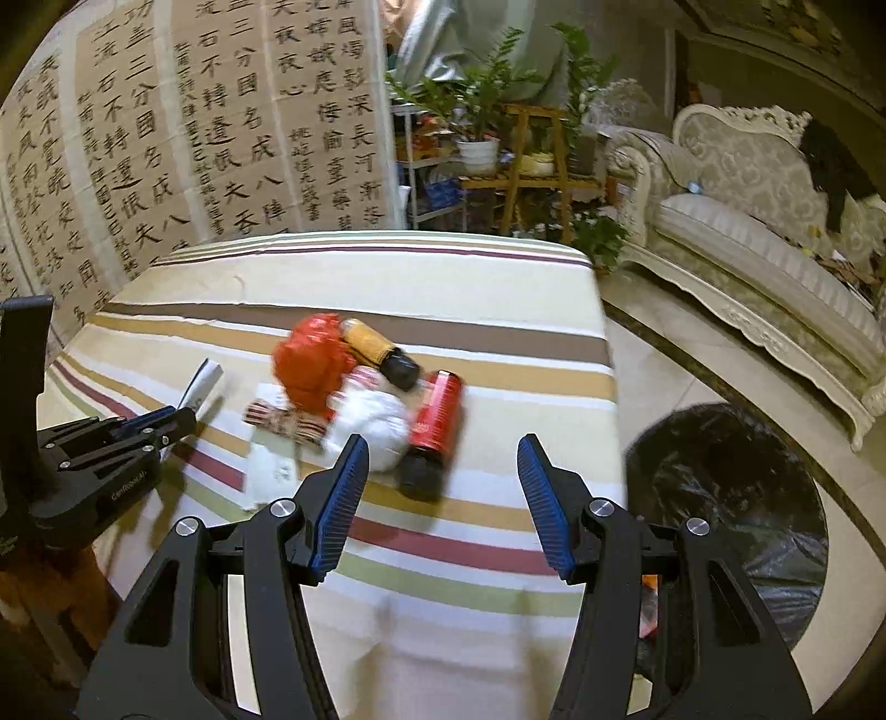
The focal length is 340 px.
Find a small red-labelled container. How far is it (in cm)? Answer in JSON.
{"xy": [422, 466], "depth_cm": 15.6}
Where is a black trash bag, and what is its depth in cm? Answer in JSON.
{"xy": [715, 463], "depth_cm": 27.6}
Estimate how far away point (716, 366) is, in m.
1.02
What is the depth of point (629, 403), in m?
0.95
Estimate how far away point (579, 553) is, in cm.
6.3
